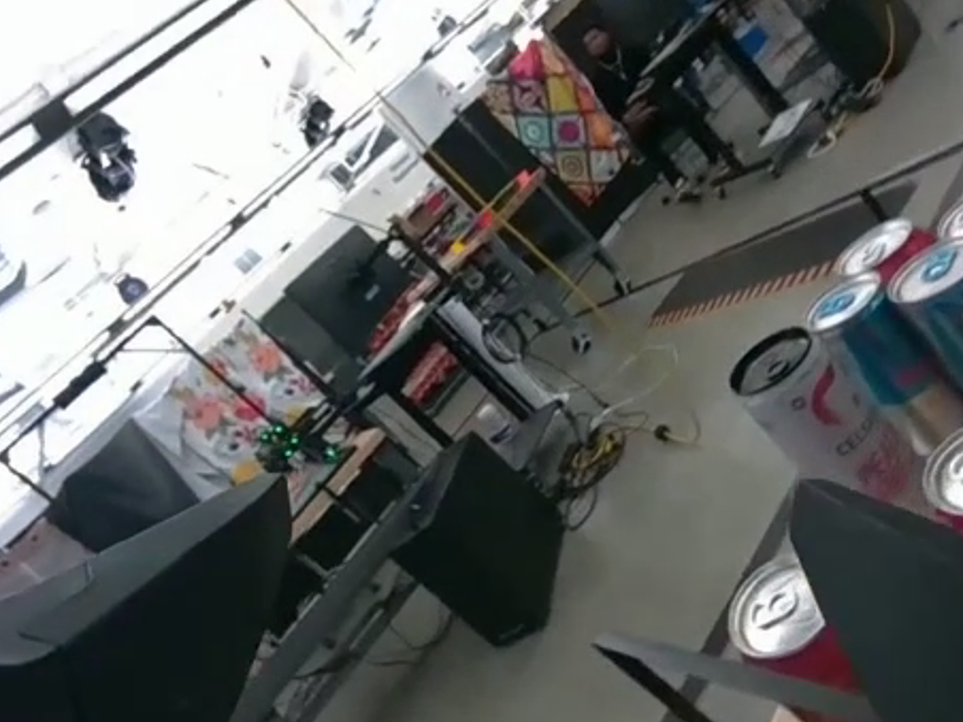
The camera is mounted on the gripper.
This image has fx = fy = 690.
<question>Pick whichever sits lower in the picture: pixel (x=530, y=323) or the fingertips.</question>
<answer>the fingertips</answer>
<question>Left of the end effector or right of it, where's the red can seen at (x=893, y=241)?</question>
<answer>right</answer>
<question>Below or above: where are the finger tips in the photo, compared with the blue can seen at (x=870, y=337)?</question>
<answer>below</answer>
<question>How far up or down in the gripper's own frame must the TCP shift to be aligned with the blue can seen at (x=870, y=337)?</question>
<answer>down 5.8 centimetres</answer>
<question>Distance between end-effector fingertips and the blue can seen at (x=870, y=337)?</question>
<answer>~37.9 centimetres</answer>
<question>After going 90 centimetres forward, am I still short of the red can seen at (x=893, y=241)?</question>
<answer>nope</answer>
